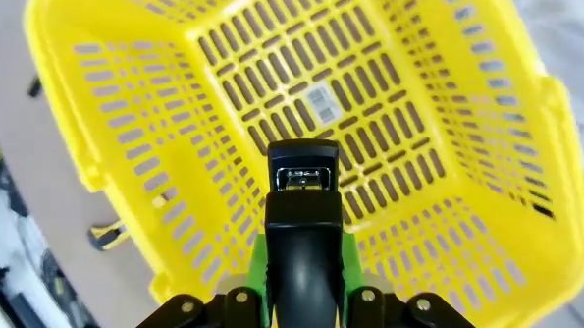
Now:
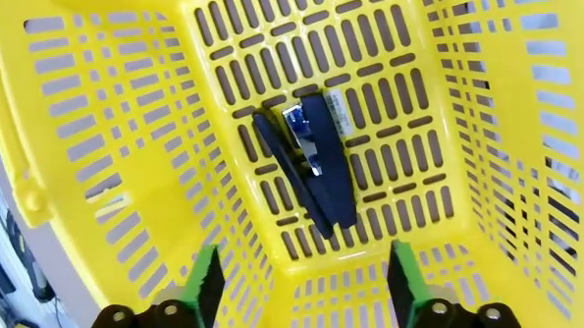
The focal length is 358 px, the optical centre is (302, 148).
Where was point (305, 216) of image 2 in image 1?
hidden
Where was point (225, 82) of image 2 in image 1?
[231, 92]
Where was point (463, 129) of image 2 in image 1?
[432, 92]
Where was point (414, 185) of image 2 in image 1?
[404, 151]
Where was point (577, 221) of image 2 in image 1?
[523, 120]
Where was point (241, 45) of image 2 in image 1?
[240, 61]
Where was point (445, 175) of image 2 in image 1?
[428, 138]
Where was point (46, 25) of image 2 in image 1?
[89, 49]
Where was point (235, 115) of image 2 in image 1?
[244, 118]
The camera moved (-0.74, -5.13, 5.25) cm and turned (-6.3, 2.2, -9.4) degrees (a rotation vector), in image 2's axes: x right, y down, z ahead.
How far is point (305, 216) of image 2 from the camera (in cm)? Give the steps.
Same point in image 1: hidden, so can't triangulate
Depth ≈ 32.1 cm
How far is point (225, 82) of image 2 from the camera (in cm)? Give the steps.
Same point in image 1: (231, 92)
Lens distortion: small
With the camera's turn undone = (231, 92) rotated by (6.3, -2.2, 9.4) degrees = (228, 38)
Shift in y = 38 − 82 = -44 px
Pixels from centre = 38 − 148 = -110 px
Depth = (focal length × move down − pixels from centre × move ahead) / shift = (358 × (-5.13) − (-110) × 5.25) / (-44) = (-1836.54 − (-577.5)) / (-44) = -1259.04 / (-44) = 28.6 cm
